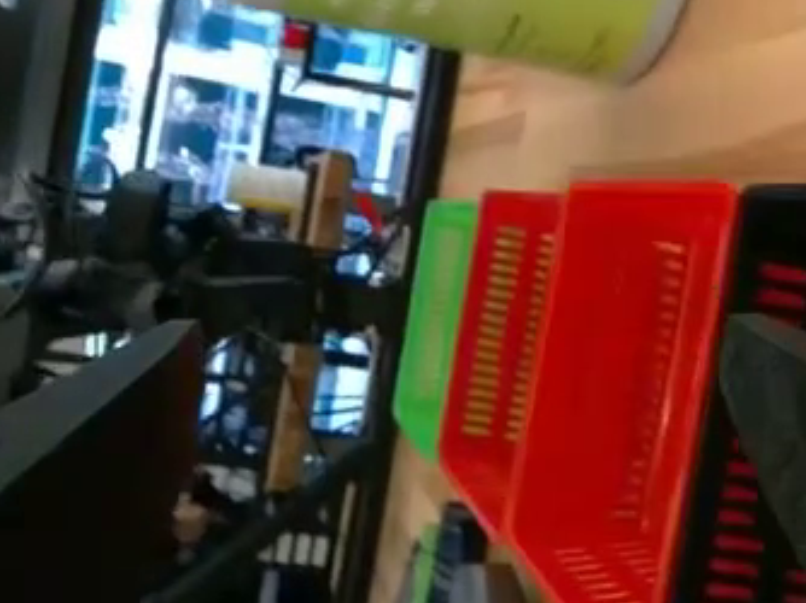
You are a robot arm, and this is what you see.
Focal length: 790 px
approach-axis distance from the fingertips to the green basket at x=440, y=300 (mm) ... 397
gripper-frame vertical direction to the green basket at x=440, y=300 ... down
